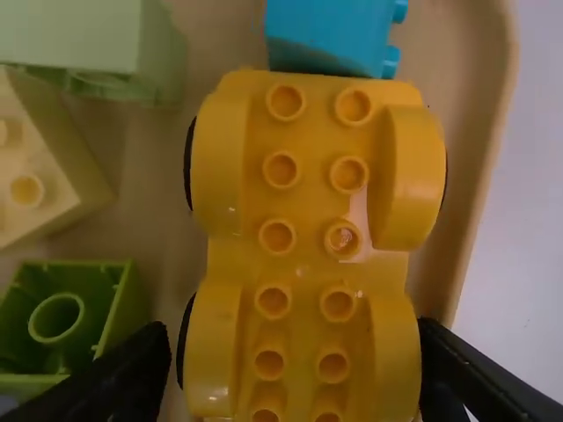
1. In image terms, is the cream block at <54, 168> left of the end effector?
Yes
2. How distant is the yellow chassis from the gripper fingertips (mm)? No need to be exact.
36 millimeters
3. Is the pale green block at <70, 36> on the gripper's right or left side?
Left
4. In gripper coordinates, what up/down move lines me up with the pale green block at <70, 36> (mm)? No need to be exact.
Up: 75 millimeters
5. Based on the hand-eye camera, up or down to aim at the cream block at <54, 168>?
Up
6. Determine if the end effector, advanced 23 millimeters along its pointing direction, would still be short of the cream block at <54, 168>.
No
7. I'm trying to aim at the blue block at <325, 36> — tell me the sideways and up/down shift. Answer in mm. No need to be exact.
Right: 7 millimeters; up: 75 millimeters
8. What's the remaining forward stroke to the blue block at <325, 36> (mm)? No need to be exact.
15 millimeters
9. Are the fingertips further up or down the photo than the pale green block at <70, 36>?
Down
